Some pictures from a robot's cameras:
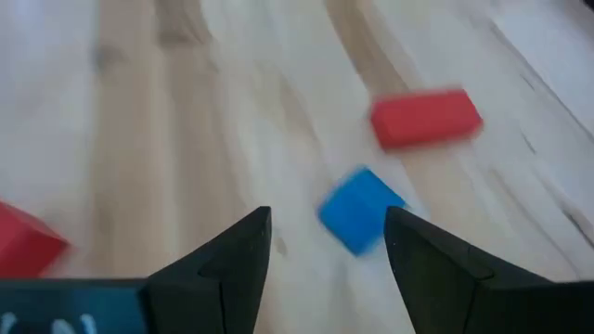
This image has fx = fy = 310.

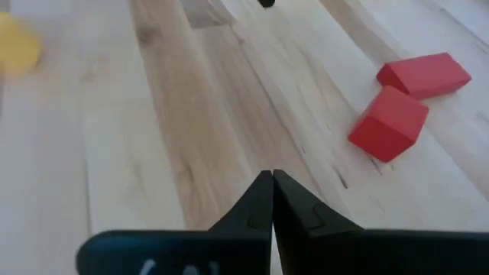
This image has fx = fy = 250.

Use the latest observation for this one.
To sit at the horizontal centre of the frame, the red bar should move left.
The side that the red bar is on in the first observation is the right.
